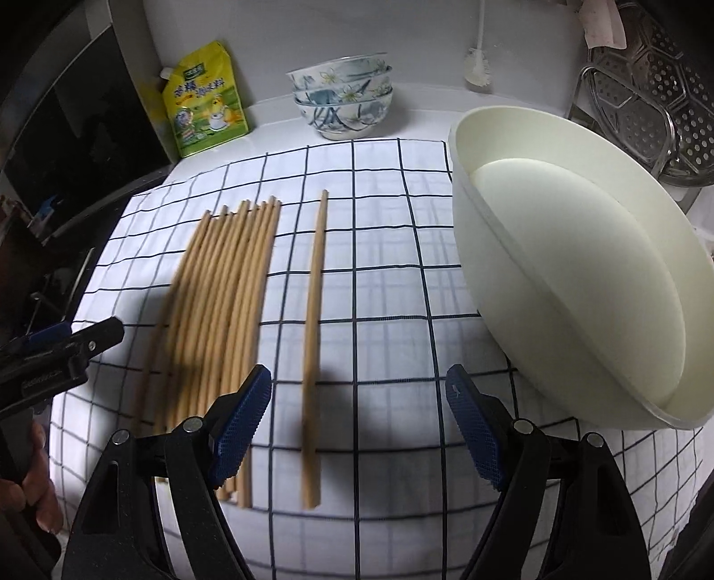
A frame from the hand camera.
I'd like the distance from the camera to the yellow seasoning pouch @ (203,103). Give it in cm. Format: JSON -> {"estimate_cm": 28.1}
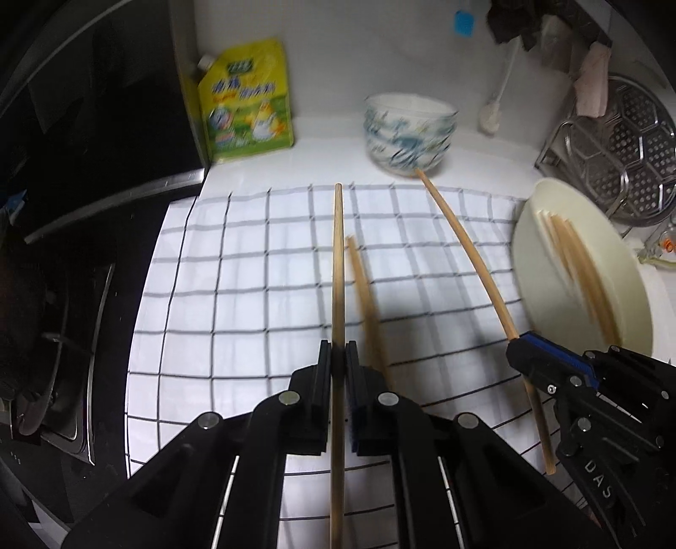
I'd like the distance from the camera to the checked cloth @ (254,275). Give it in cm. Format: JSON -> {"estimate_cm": 23.0}
